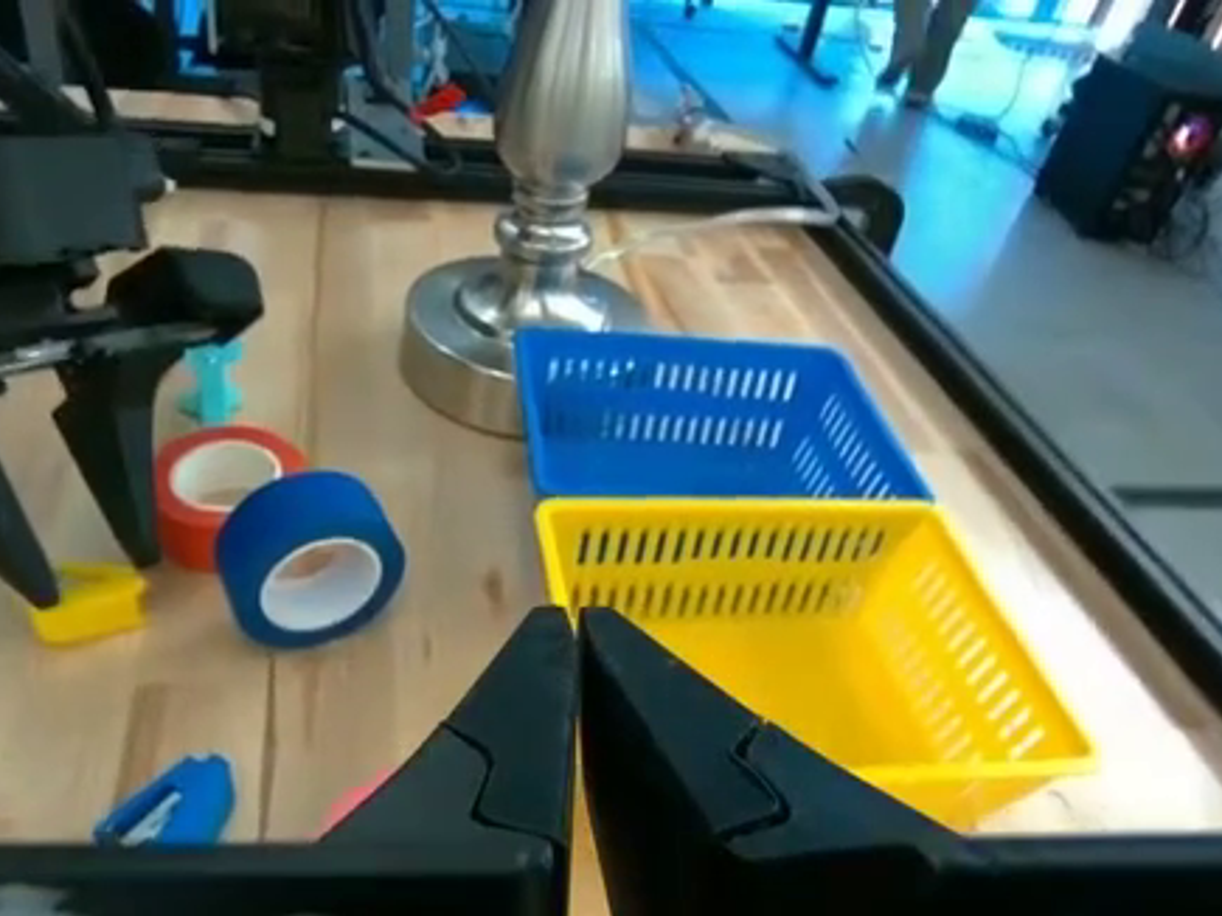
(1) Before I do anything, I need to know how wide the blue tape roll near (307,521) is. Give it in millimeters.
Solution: 56 millimeters
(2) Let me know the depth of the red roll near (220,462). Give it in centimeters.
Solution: 37 centimeters
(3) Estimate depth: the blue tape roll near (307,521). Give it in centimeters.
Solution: 29 centimeters
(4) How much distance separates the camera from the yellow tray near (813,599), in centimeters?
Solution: 36 centimeters
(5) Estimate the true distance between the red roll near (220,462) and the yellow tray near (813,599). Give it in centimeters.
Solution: 24 centimeters
